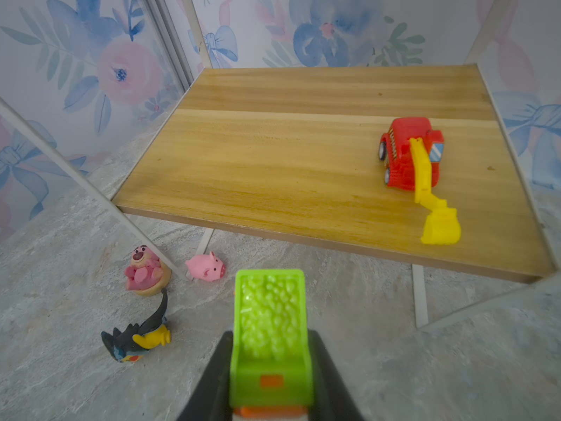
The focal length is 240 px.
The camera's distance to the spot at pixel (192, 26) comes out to 256 millimetres.
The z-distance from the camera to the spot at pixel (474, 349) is 248 millimetres.
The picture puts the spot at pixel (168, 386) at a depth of 252 millimetres.
